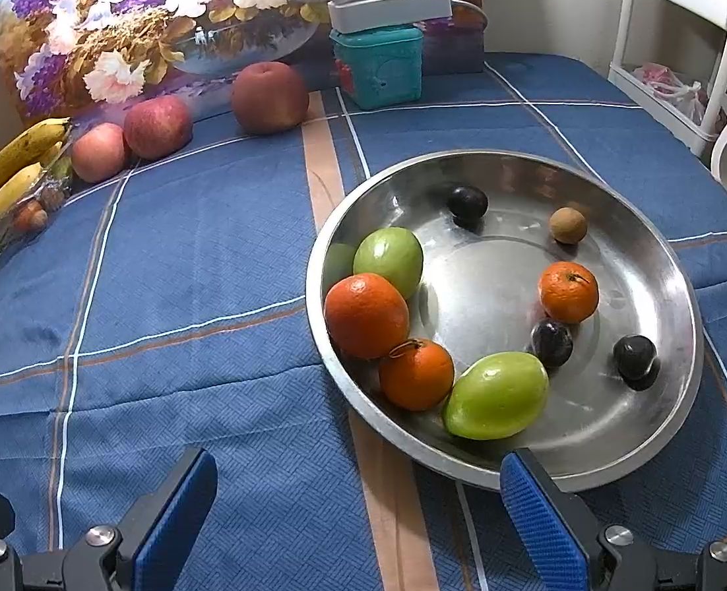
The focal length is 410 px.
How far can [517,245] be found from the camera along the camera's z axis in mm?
260

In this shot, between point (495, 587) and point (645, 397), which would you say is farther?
point (645, 397)

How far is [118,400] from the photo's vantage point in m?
0.214

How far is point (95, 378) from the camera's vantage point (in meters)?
0.226

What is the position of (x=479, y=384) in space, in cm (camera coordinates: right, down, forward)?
(5.1, 3.9, 17.0)

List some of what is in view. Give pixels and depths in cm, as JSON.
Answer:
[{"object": "steel bowl", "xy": [668, 260], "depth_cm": 20.4}, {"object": "teal box", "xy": [378, 66], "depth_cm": 34.9}]

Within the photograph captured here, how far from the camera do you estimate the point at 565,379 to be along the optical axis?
199mm

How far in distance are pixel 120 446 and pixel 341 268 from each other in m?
0.171

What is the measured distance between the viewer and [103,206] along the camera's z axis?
34.3cm

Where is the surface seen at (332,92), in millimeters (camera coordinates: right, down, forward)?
(-35, -236, 427)

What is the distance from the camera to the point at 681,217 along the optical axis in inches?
10.65

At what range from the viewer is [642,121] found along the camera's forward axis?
37.3cm

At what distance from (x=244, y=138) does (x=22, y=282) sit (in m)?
0.271

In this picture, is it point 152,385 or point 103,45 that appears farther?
point 103,45

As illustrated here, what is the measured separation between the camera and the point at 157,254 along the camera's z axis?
0.942 feet

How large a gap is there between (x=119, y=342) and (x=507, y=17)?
2.001ft

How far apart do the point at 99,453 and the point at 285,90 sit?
0.335m

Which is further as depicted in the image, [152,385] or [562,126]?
[562,126]
